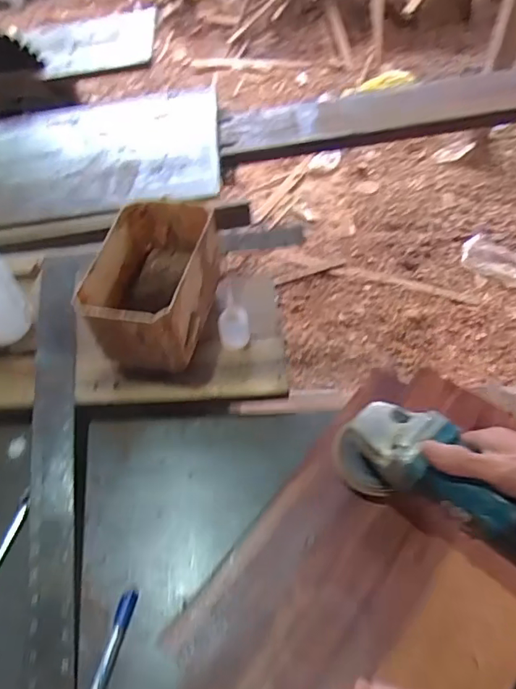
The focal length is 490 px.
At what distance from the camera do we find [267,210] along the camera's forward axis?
2.31 metres

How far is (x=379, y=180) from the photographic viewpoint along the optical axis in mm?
2397

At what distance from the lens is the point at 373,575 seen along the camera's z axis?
1.661 ft

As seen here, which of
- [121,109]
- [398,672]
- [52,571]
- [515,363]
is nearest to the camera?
[398,672]

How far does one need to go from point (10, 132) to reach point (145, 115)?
40.7 centimetres

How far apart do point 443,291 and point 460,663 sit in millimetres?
1697

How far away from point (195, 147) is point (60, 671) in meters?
1.43

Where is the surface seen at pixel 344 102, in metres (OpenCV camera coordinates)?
(0.217, -0.620, 1.335)

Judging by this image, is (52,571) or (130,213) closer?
(52,571)

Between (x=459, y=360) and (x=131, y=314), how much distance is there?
1.51 meters

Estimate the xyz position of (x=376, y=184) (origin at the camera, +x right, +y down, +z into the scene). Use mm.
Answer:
(538, -736, 2384)

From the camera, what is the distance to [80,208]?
125.0 cm

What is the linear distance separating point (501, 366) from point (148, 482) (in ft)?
4.98

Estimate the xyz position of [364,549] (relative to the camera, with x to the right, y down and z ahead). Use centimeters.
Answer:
(11.0, 21.6, 52.2)

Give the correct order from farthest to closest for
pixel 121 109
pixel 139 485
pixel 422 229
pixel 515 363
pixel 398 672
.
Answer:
pixel 422 229
pixel 515 363
pixel 121 109
pixel 139 485
pixel 398 672

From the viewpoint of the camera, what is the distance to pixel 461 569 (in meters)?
0.50

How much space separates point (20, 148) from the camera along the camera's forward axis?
1.45 meters

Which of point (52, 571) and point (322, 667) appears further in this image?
point (52, 571)

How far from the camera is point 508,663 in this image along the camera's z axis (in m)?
0.45

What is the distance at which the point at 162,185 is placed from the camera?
3.975 ft

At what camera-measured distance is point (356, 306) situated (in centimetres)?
198.0

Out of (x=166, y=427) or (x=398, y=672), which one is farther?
(x=166, y=427)

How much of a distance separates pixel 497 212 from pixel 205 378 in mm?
2057
